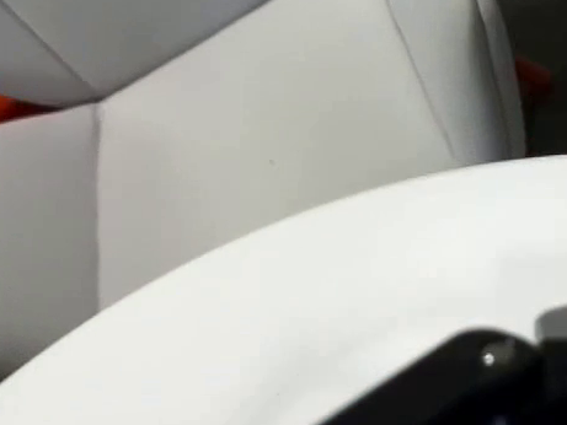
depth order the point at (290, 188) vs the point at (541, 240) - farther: the point at (290, 188)
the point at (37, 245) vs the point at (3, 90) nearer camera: the point at (37, 245)
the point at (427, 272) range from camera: 38.7 cm
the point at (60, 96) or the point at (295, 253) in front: the point at (295, 253)
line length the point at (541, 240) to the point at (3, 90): 88.4 cm
